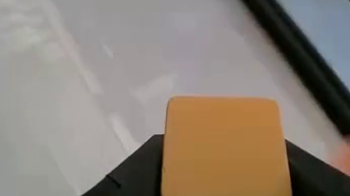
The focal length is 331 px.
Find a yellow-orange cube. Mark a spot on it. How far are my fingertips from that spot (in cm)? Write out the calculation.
Where the fingertips would meet: pixel (209, 152), depth ≈ 10.9 cm
Yellow-orange cube: pixel (224, 161), depth ≈ 8.0 cm
Ahead = object depth - fingertip depth = 8.0 - 10.9 = -2.9 cm
Right of the fingertips ≈ 0.1 cm
Down from the fingertips ≈ -0.3 cm
Total distance = √(ahead² + right² + down²) = √((-2.9)² + 0.1² + (-0.3)²) = 2.9 cm
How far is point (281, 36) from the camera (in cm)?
31.9
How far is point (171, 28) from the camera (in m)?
0.307
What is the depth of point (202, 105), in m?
0.089
